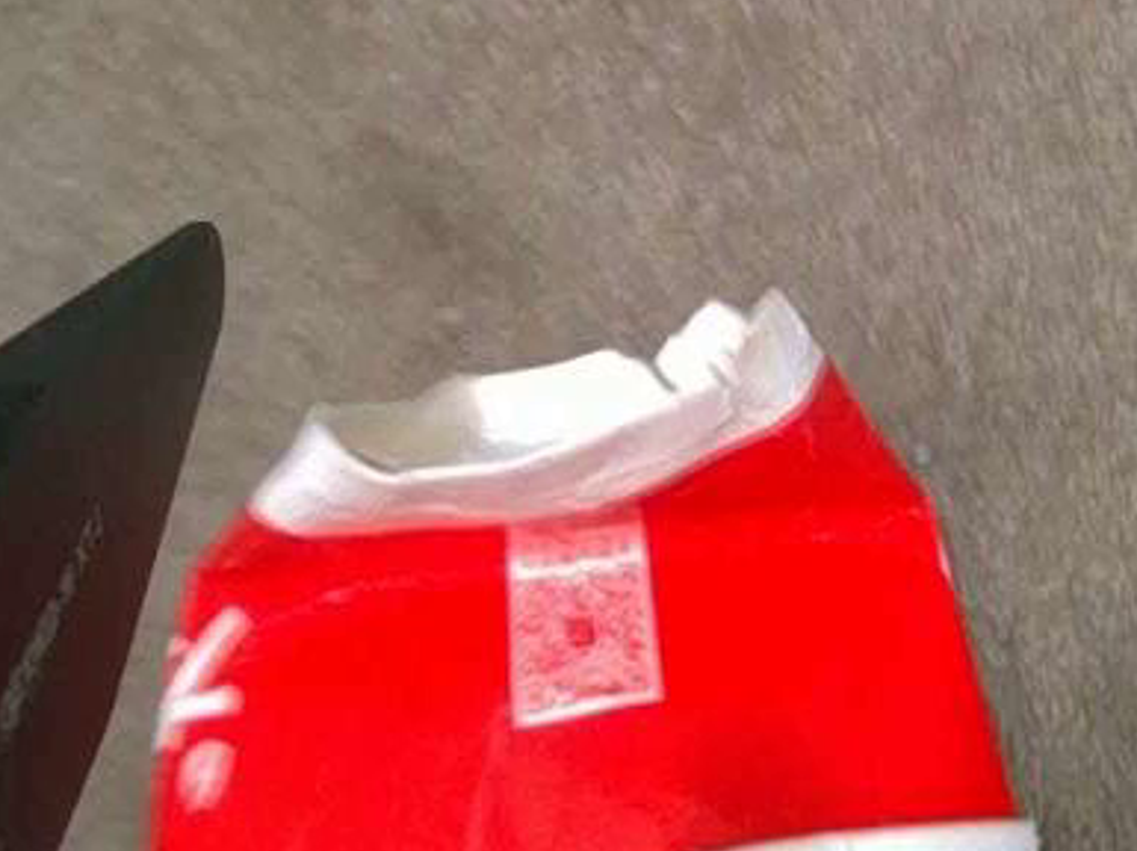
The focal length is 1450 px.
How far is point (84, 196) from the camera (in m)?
0.357
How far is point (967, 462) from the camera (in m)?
0.324
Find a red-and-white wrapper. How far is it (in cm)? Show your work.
Position in the image: (577, 689)
Edge pixels: (154, 792), (948, 582)
Size in the image = √((948 - 154)² + (792 - 582)²) = 821 px
Real size ≈ 15.5 cm
Depth = focal length × real size / size in the image = 1450 × 15.5 / 821 = 27.4 cm
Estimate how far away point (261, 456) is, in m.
0.322
